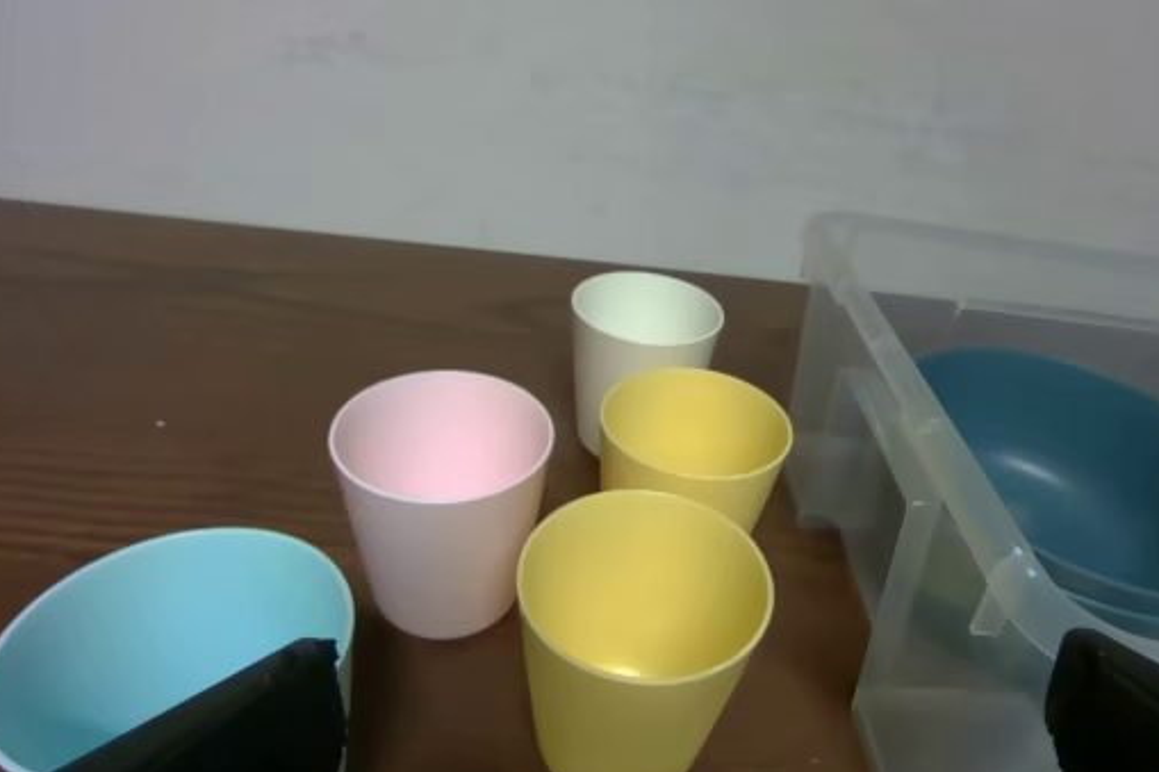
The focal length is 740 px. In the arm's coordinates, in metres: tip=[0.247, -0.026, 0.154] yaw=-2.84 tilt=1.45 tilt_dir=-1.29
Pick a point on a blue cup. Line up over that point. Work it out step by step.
Blue cup: at (192, 602)
Where the gripper would land: below the image
Gap right in the image ≈ -0.122 m
Gap up in the image ≈ 0.083 m
Image right, in the arm's axes = (cos(yaw), sin(yaw)) = (cos(-2.84), sin(-2.84)) = (-0.955, -0.297)
Image up, in the arm's axes = (-sin(yaw), cos(yaw)) = (0.297, -0.955)
Move = gap right × image right + gap up × image up = -0.122 × (-0.955, -0.297) + 0.083 × (0.297, -0.955) = (0.141, -0.043) m
Target = tip + move = (0.247, -0.026) + (0.141, -0.043) = (0.388, -0.069) m
Length of the move = √(0.141² + (-0.043)²) = 0.147 m
Lined up before the move (within 0.02 m)? 0.147 ≥ 0.02, so no
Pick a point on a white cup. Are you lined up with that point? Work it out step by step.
White cup: at (647, 317)
Where the gripper would land: below the image
Gap right in the image ≈ -0.001 m
Gap up in the image ≈ 0.293 m
Image right, in the arm's axes = (cos(yaw), sin(yaw)) = (cos(-2.84), sin(-2.84)) = (-0.955, -0.297)
Image up, in the arm's axes = (-sin(yaw), cos(yaw)) = (0.297, -0.955)
Move = gap right × image right + gap up × image up = -0.001 × (-0.955, -0.297) + 0.293 × (0.297, -0.955) = (0.088, -0.280) m
Target = tip + move = (0.247, -0.026) + (0.088, -0.280) = (0.335, -0.306) m
Length of the move = √(0.088² + (-0.280)²) = 0.294 m
Lined up (within 0.02 m)? 0.294 ≥ 0.02, so no
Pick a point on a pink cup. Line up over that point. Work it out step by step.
Pink cup: at (440, 440)
Where the gripper would land: below the image
Gap right in the image ≈ -0.078 m
Gap up in the image ≈ 0.179 m
Image right, in the arm's axes = (cos(yaw), sin(yaw)) = (cos(-2.84), sin(-2.84)) = (-0.955, -0.297)
Image up, in the arm's axes = (-sin(yaw), cos(yaw)) = (0.297, -0.955)
Move = gap right × image right + gap up × image up = -0.078 × (-0.955, -0.297) + 0.179 × (0.297, -0.955) = (0.128, -0.148) m
Target = tip + move = (0.247, -0.026) + (0.128, -0.148) = (0.375, -0.174) m
Length of the move = √(0.128² + (-0.148)²) = 0.196 m
Lined up before the move (within 0.02 m)? 0.196 ≥ 0.02, so no
